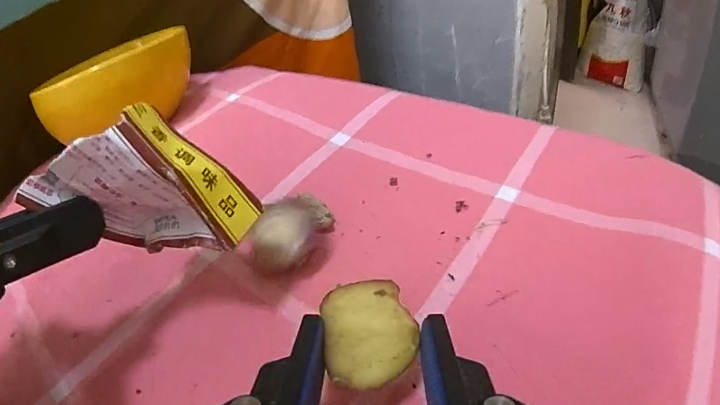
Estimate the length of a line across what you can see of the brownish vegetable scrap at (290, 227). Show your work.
Real size ≈ 4.1 cm
Endpoints: (258, 267), (316, 197)
Apparent size = √((316 - 258)² + (267 - 197)²) = 91 px
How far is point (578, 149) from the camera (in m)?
0.204
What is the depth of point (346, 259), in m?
0.173
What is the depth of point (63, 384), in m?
0.130
